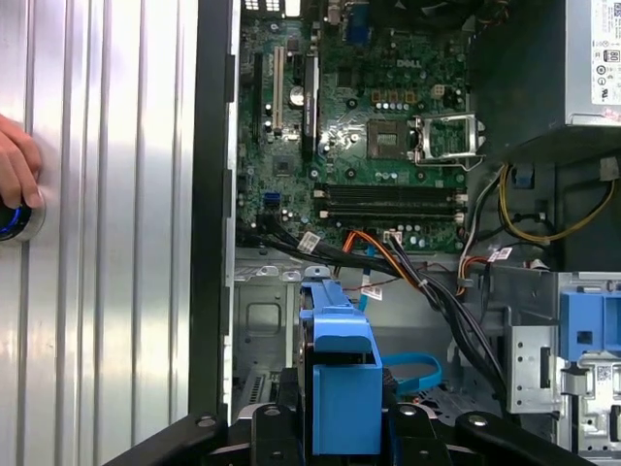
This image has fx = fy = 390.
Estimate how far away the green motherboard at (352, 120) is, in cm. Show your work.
True size ≈ 21.1 cm
Edge pixels: (344, 234), (358, 38)
Size in pixels = √((358 - 344)² + (234 - 38)²) = 196 px
Depth = focal length · true size / size in pixels = 390 · 21.1 / 196 = 42.0 cm
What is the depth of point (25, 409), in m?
0.406
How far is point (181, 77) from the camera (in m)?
0.423
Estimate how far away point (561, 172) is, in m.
0.418
